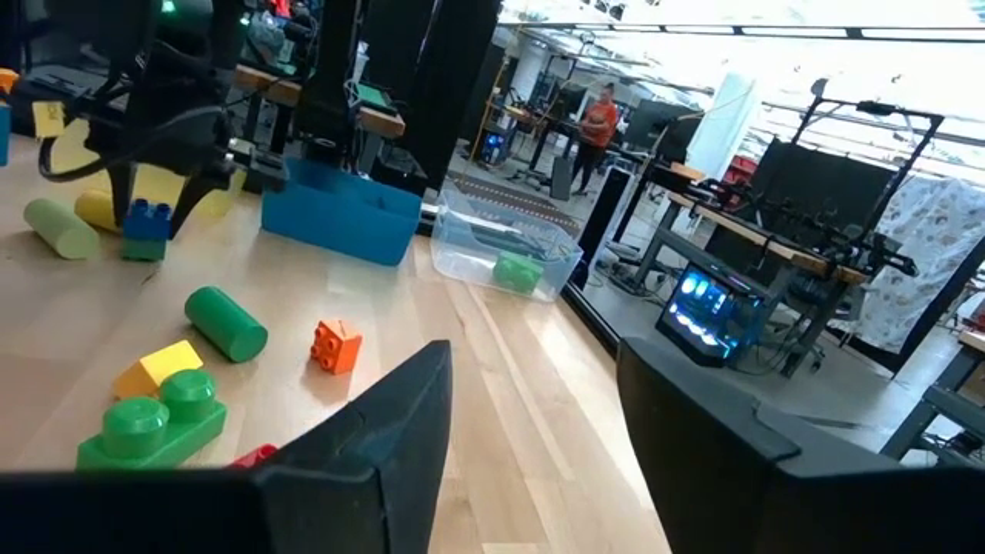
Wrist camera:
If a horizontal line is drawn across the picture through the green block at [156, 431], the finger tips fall above it.
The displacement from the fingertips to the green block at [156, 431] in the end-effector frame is 17.0 cm left, 10.0 cm down and 10.4 cm forward.
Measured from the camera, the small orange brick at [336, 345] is 37.5 cm away.
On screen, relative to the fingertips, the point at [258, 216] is higher.
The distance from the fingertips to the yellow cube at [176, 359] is 26.2 cm.
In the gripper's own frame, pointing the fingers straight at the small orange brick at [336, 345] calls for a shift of 12.0 cm left and 12.4 cm down.
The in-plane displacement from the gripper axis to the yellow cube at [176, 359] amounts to 18.8 cm left and 9.0 cm down.
